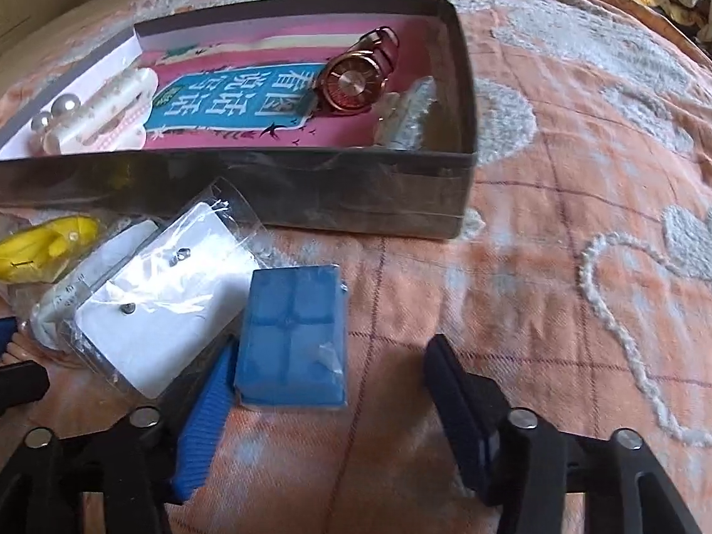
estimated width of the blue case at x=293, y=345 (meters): 0.030
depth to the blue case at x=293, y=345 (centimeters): 10.5
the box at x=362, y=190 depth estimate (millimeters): 130
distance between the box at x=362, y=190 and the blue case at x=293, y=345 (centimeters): 5.7
